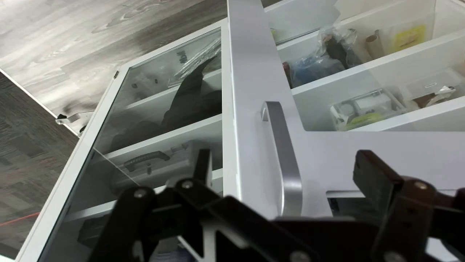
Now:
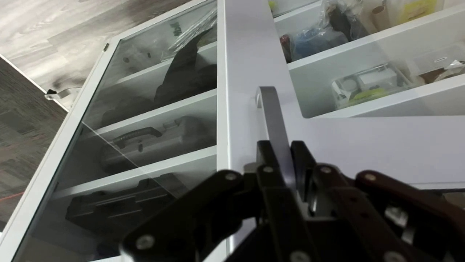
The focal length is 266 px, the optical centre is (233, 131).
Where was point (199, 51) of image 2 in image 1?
[204, 78]
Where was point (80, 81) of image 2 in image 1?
[89, 106]
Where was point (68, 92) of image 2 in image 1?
[78, 117]
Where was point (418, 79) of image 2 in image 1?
[411, 103]
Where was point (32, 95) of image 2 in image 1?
[43, 120]
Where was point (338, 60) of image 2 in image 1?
[335, 86]
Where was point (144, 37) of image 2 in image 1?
[152, 64]
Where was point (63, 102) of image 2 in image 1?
[72, 126]
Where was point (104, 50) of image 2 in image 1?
[114, 77]
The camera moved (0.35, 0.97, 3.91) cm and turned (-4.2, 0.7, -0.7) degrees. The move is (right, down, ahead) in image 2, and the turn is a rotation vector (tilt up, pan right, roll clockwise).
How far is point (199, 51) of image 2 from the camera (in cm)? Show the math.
Match in image 1: (204, 78)
Lens distortion: small
With the camera's turn undone = (204, 78) rotated by (4.2, -0.7, 0.7) degrees = (201, 57)
Parallax in y = 57 - 51 = 6 px, too small to triangulate
Depth by eye ≈ 94.2 cm
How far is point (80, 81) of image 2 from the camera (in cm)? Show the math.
Match in image 1: (89, 106)
Lens distortion: small
With the camera's turn undone = (89, 106) rotated by (4.2, -0.7, 0.7) degrees = (84, 84)
Parallax in x = 84 - 80 = 4 px, too small to triangulate
Depth by eye ≈ 153.5 cm
